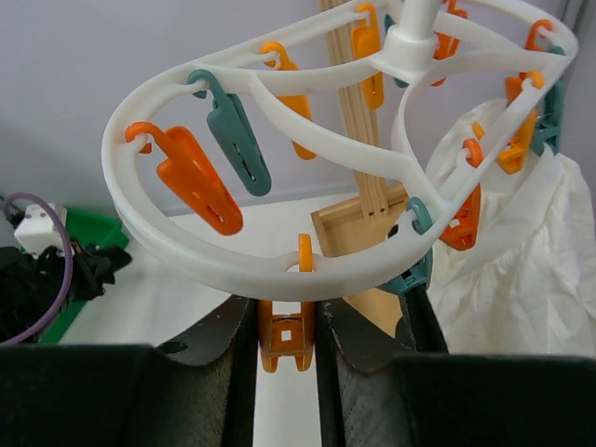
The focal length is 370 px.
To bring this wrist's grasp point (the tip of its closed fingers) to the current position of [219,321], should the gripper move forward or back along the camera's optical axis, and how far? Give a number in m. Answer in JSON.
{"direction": "back", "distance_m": 0.056}

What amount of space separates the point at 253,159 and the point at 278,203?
643 mm

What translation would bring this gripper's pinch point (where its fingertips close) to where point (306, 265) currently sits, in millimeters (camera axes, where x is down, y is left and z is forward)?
(-9, -6, -41)

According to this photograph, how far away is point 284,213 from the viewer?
79.1 centimetres

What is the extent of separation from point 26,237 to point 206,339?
509 millimetres

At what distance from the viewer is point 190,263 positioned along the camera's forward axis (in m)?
0.105

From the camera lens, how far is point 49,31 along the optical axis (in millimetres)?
558

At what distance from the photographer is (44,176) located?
2.737 ft

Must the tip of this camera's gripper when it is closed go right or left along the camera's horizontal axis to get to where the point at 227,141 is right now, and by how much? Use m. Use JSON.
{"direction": "left", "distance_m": 0.028}

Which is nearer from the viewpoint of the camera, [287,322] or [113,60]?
[287,322]

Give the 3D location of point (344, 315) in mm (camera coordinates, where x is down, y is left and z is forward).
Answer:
(24, -12, 98)

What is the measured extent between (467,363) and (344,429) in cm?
4.4

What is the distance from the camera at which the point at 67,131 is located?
71.9cm

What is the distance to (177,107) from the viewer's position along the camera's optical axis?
0.656 m

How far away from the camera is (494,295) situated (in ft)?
1.068

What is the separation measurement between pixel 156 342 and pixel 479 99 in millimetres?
721

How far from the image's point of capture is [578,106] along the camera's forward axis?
52.3cm

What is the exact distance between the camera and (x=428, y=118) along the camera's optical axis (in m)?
0.649

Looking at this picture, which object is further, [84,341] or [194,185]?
[84,341]

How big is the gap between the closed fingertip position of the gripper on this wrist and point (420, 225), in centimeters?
5.7

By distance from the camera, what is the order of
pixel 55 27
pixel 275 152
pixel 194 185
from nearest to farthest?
pixel 194 185
pixel 55 27
pixel 275 152

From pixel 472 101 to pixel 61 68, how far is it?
2.282ft

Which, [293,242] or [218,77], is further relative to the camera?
[293,242]

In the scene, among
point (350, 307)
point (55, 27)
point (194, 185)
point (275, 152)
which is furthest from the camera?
point (275, 152)

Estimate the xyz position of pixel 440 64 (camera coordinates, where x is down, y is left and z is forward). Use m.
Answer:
(-0.078, -0.069, 0.175)

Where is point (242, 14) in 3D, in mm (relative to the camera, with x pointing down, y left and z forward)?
(-303, 79, 517)

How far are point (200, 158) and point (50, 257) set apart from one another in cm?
45.3
